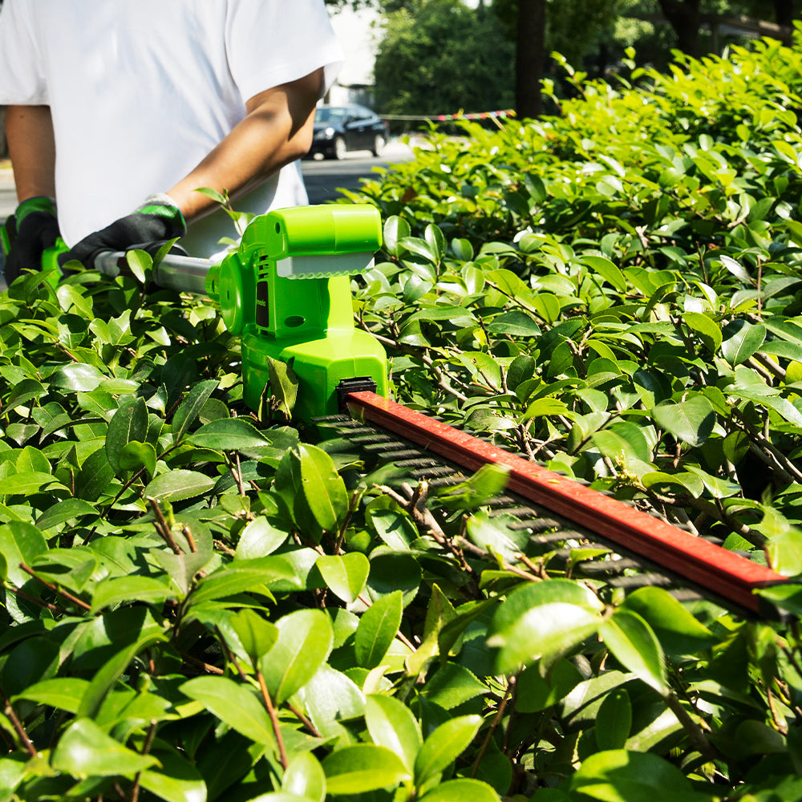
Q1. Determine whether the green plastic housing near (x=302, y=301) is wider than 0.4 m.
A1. no

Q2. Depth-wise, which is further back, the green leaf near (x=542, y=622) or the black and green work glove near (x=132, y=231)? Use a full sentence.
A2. From the camera's viewpoint, the farther of the green leaf near (x=542, y=622) and the black and green work glove near (x=132, y=231) is the black and green work glove.

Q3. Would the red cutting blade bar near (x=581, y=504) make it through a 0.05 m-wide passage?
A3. yes

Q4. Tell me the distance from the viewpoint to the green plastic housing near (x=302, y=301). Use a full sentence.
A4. From where the picture was taken, the green plastic housing near (x=302, y=301) is about 1.25 m away.

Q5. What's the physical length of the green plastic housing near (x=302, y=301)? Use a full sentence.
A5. Along its longest axis, the green plastic housing near (x=302, y=301) measures 0.21 m.

